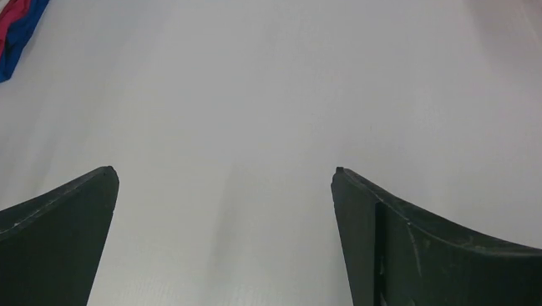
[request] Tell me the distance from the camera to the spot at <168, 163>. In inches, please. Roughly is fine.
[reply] 14 in
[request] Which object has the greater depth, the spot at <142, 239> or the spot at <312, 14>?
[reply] the spot at <312, 14>
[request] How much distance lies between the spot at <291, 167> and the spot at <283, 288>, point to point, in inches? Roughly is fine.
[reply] 4 in
